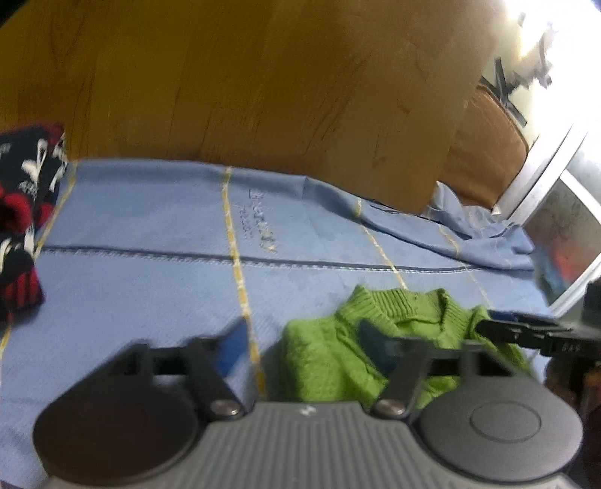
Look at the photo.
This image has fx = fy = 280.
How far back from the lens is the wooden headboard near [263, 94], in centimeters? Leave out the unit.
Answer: 23
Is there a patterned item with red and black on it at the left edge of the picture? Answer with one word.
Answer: Yes
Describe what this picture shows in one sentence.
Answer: A gripper reaches toward a crumpled green knitted garment on a blue cloth with yellow lines, with a large wooden panel behind it and part of another robotic device at the right.
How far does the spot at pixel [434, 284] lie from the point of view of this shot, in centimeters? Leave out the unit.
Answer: 27
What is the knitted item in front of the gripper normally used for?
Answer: It is normally worn to keep a person warm.
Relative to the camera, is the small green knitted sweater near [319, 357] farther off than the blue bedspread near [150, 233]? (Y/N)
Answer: N
